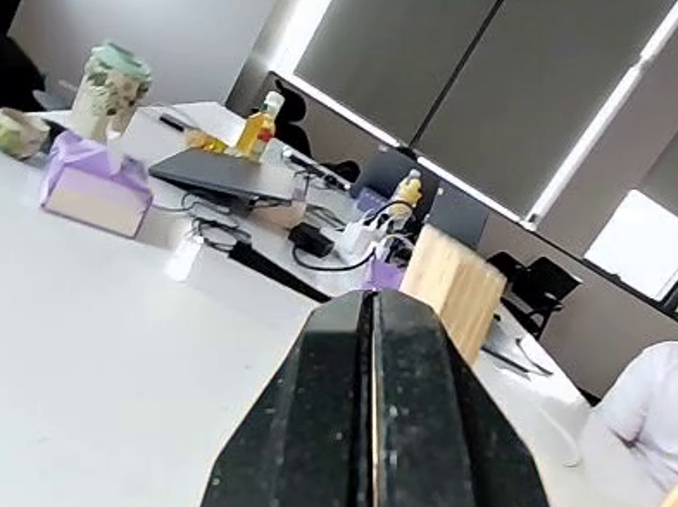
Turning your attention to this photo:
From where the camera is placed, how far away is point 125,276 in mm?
534

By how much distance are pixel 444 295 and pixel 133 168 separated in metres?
0.573

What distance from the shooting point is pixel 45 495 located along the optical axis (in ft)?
0.923

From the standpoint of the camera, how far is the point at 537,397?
933 millimetres

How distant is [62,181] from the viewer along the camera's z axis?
1.861ft

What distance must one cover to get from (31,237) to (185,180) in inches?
15.39

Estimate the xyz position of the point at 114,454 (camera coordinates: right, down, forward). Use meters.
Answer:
(-0.139, 0.125, 0.329)

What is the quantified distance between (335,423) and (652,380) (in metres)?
1.322

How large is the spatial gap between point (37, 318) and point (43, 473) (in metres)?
0.151

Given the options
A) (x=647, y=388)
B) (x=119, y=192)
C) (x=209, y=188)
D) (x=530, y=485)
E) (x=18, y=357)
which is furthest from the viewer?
(x=647, y=388)

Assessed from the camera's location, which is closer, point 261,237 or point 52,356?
point 52,356

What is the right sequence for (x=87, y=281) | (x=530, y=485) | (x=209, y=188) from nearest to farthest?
(x=530, y=485) → (x=87, y=281) → (x=209, y=188)

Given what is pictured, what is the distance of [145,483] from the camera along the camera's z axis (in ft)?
1.055

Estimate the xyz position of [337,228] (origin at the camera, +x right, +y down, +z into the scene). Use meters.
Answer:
(-0.002, -0.057, 1.218)

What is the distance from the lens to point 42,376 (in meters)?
0.356

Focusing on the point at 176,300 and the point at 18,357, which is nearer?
the point at 18,357

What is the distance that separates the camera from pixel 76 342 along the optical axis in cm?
40.5

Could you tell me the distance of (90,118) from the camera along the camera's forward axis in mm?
787

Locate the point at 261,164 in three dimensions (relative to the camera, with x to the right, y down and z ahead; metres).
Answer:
(-0.167, -0.192, 1.150)

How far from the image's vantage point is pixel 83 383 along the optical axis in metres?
0.371

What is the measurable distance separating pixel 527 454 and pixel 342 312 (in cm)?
3.4

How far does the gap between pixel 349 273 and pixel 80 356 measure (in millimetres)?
600

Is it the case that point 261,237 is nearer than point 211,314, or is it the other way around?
point 211,314
